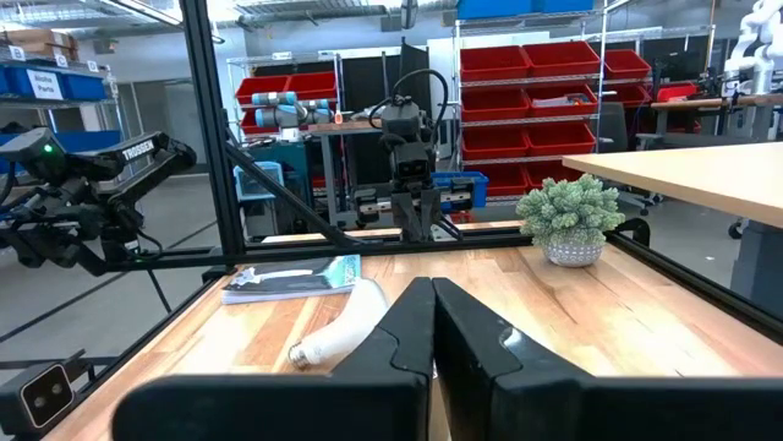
Prompt: Forward gap along the tool axis between gripper tips and the frosted white lightbulb at pixel (333, 342)?
Response: 24.4 centimetres.

Prompt: Left/right offset of the frosted white lightbulb at pixel (333, 342) with respect to the end effector?
Response: Left 7.3 centimetres.

Prompt: Up or down in my own frame, to aim at the frosted white lightbulb at pixel (333, 342)?
Response: Down.

